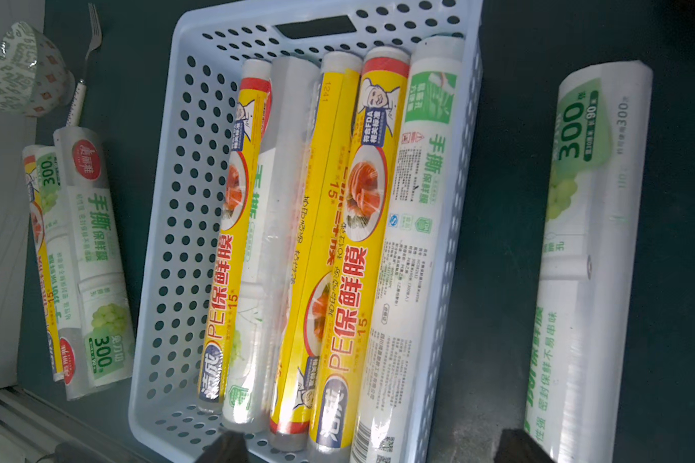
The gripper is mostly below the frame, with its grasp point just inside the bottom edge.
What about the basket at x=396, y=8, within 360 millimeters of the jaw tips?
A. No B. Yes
B. Yes
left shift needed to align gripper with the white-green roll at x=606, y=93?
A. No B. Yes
A. No
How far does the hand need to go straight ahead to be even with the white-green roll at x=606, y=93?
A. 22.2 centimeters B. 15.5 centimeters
B. 15.5 centimeters
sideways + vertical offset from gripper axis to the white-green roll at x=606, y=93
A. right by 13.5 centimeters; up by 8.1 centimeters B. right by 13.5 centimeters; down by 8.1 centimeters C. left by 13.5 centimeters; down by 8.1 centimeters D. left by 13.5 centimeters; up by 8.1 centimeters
A. right by 13.5 centimeters; up by 8.1 centimeters
